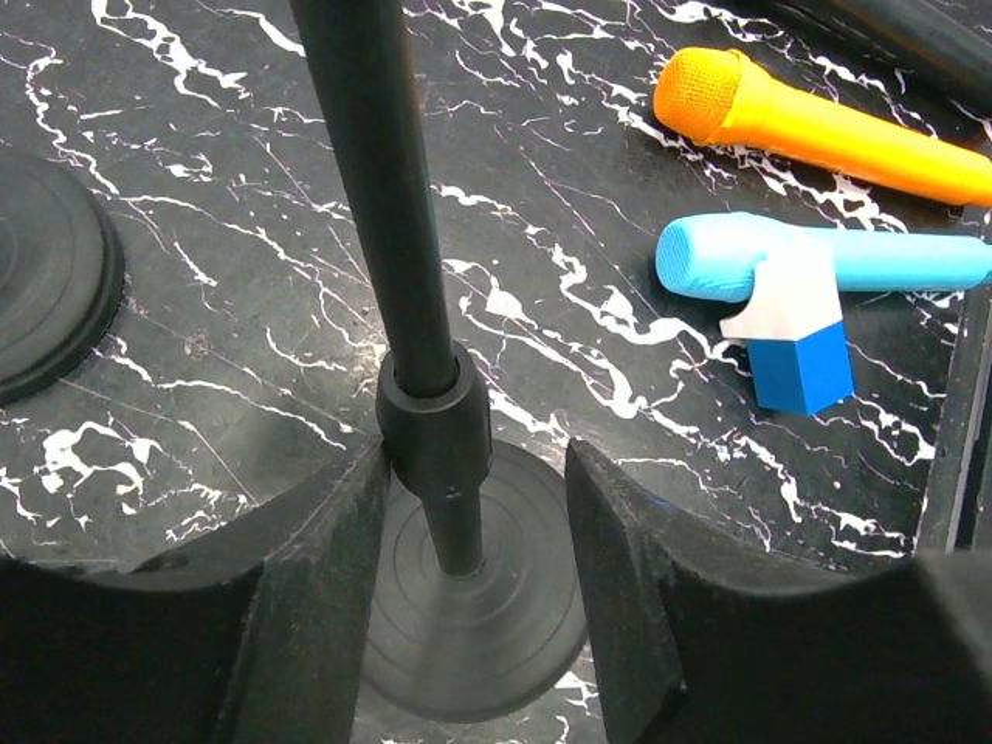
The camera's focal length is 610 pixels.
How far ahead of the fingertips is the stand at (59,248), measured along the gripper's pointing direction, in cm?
11.5
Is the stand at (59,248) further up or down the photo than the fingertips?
up
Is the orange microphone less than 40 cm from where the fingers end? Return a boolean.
true
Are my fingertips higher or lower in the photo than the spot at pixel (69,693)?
higher
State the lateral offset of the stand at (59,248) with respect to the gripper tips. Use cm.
left by 17.2
